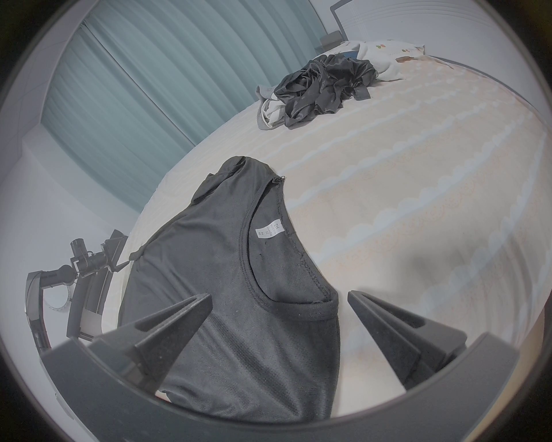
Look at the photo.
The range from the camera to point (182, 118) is 45.5 inches.
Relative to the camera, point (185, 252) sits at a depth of 9.9 inches.
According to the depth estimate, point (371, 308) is 2.5 inches from the camera.
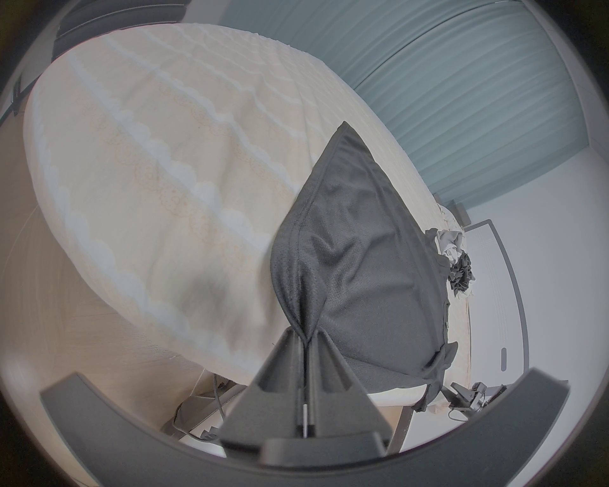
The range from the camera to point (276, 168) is 6.0 inches.
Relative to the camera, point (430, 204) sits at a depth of 32.5 inches.
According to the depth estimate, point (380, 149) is 18.1 inches from the camera.
